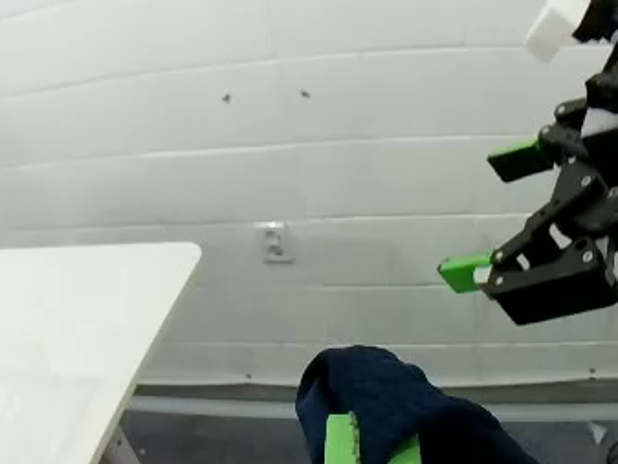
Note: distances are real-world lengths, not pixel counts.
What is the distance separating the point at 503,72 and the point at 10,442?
110.2 cm

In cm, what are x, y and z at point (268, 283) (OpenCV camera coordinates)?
(-10.6, 13.2, 172.4)

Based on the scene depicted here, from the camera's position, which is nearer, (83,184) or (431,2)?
(431,2)

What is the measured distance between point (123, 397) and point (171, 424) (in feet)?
4.028

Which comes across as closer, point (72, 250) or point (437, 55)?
point (72, 250)

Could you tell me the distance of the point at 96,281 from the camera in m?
1.047

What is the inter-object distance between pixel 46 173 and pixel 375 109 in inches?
35.17

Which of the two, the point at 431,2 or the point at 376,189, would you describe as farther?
the point at 376,189

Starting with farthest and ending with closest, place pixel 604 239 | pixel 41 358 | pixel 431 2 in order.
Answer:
pixel 431 2 → pixel 41 358 → pixel 604 239

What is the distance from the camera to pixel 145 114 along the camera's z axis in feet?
5.004

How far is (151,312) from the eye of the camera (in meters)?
0.950

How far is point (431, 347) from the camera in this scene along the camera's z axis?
1.735 m

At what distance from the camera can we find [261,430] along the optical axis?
189.4 cm

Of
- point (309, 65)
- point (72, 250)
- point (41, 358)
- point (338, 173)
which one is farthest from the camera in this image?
point (338, 173)

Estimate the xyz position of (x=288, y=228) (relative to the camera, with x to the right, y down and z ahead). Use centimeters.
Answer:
(-5.0, -0.9, 161.7)

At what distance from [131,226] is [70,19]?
562 mm

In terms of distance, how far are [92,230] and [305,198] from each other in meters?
0.619

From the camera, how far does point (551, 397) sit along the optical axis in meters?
1.732

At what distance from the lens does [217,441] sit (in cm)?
188.7

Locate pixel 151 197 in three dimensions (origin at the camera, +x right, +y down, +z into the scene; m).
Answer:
(-0.399, -0.089, 1.650)

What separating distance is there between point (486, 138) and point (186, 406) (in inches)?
48.66

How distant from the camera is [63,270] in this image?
1092 millimetres

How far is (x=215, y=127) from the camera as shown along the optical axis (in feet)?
4.931
